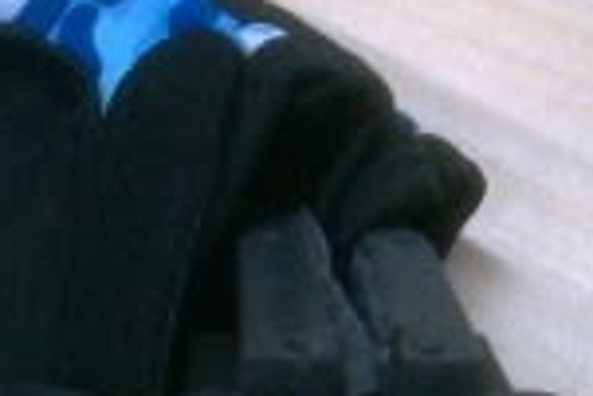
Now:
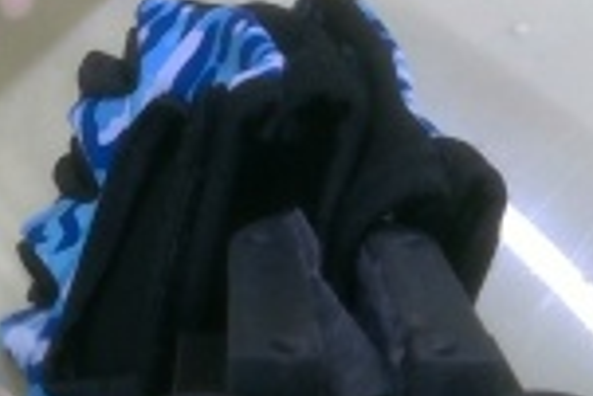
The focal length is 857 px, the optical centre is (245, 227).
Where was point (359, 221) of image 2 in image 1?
on the gripper
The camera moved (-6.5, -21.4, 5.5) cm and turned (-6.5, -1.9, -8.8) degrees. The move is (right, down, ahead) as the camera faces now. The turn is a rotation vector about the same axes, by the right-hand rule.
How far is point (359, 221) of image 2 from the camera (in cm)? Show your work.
Match in image 1: it moves with the camera, so can't triangulate
Depth ≈ 9.1 cm
